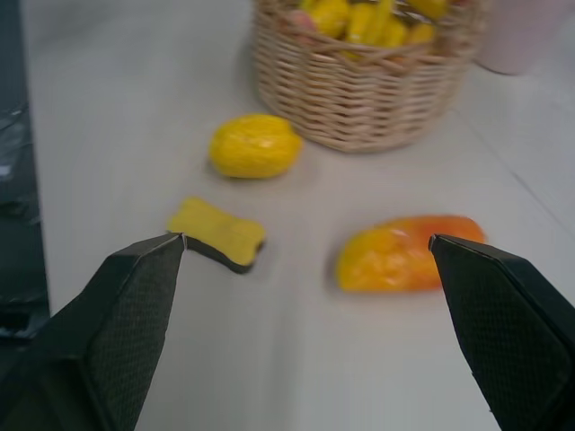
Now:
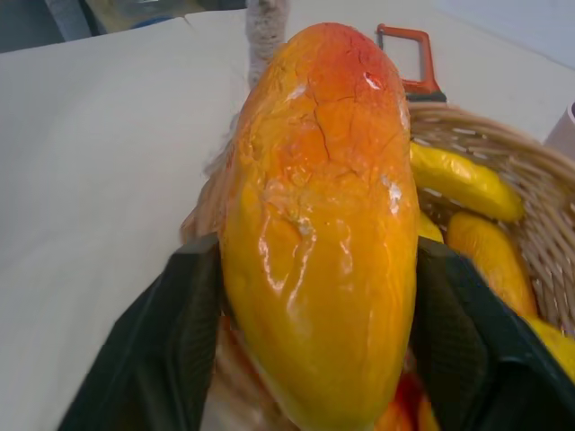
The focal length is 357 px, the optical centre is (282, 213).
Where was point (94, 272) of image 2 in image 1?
[180, 57]
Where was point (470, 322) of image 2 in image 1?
on the gripper
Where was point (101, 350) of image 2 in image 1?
on the gripper
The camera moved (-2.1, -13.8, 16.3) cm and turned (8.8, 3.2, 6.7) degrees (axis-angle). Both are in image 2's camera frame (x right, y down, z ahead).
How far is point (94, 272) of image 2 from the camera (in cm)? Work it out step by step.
In image 1: (180, 57)
Lens distortion: small
Corrected for the turn = (180, 57) rotated by (-8.8, -3.2, -6.7) degrees = (150, 130)
Disparity in y = 130 - 272 = -142 px
Pixels from centre = 130 - 213 = -83 px
Depth = (focal length · move down - pixels from centre · move ahead) / disparity = (357 · (-13.8) - (-83) · 16.3) / (-142) = (-4926.6 - (-1352.9)) / (-142) = -3573.7 / (-142) = 25.2 cm
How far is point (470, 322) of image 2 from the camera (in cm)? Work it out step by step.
In image 1: it moves with the camera, so can't triangulate
Depth by eye ≈ 6.1 cm
